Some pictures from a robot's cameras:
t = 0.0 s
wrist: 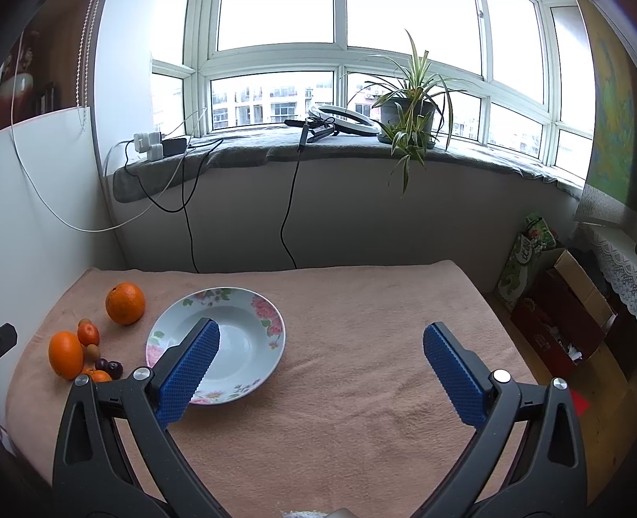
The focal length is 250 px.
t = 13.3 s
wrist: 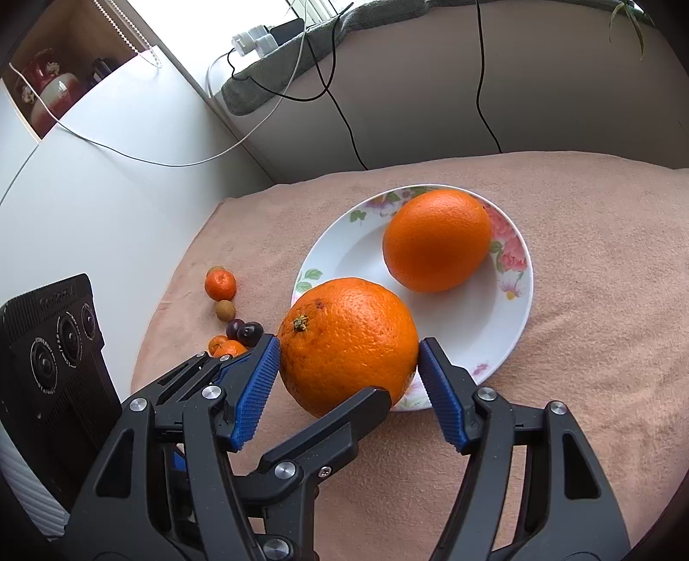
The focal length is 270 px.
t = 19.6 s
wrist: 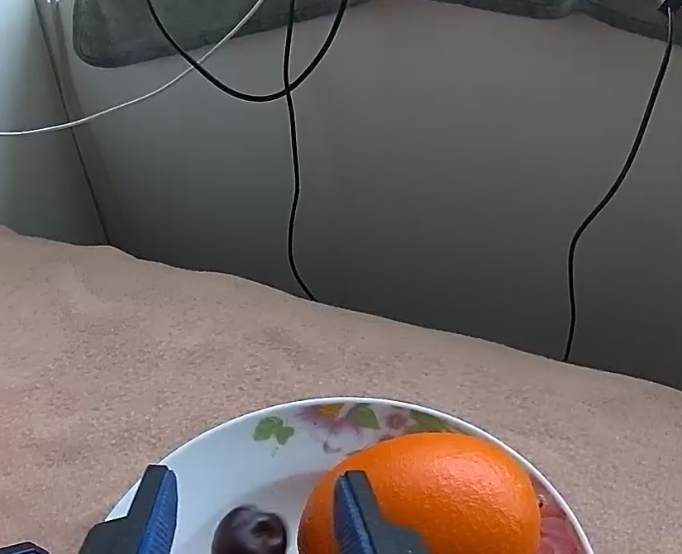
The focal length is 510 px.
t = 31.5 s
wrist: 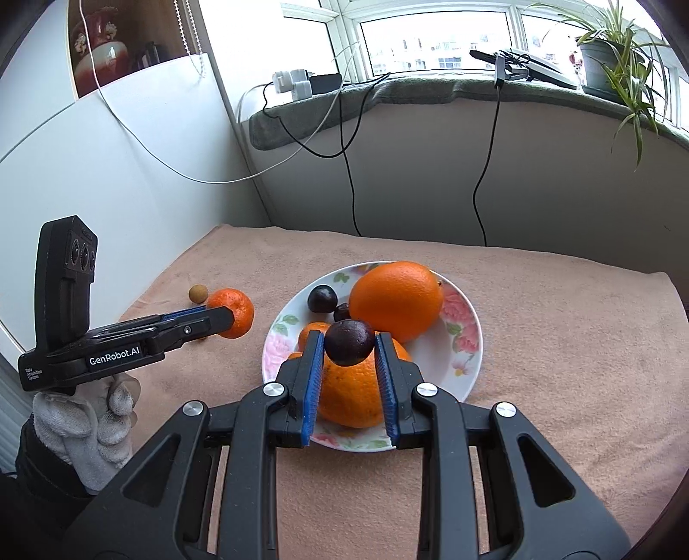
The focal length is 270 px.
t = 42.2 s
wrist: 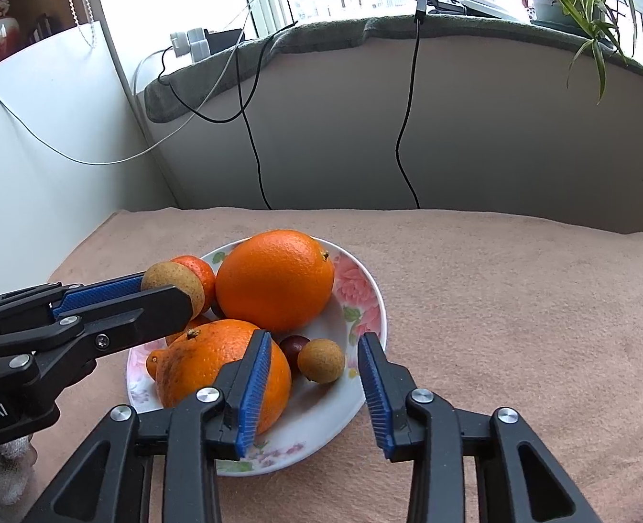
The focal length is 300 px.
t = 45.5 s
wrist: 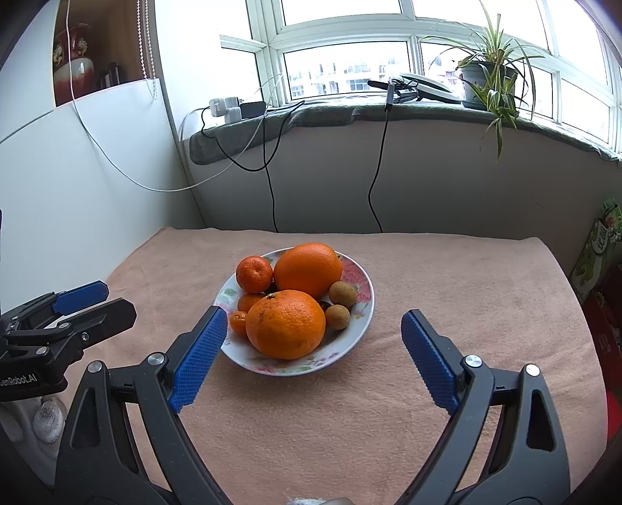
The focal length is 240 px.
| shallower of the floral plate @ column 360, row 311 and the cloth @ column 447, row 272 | The floral plate |
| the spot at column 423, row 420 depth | 142 mm |
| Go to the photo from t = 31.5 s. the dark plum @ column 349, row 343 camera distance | 117 mm |
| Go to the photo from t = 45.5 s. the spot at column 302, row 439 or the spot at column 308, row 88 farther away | The spot at column 308, row 88 |
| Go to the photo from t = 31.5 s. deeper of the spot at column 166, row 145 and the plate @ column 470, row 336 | The spot at column 166, row 145 |
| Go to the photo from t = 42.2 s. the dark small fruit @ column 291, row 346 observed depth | 165 mm |
